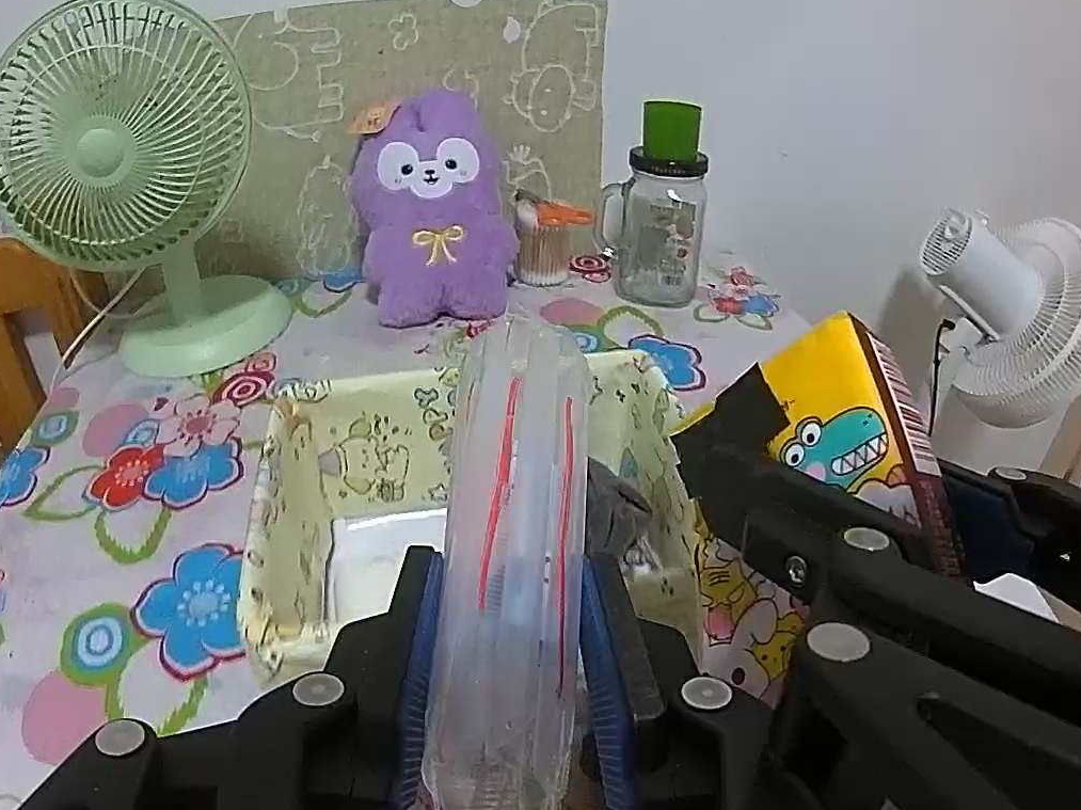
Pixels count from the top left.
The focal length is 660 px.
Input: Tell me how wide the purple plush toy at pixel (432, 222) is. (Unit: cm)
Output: About 13.1 centimeters.
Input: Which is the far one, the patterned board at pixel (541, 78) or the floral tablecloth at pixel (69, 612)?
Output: The patterned board.
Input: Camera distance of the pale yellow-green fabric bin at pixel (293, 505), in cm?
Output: About 28.7 centimeters.
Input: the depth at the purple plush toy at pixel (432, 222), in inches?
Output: About 21.5 inches.
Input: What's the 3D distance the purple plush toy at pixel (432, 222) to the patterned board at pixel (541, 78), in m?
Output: About 0.205 meters.
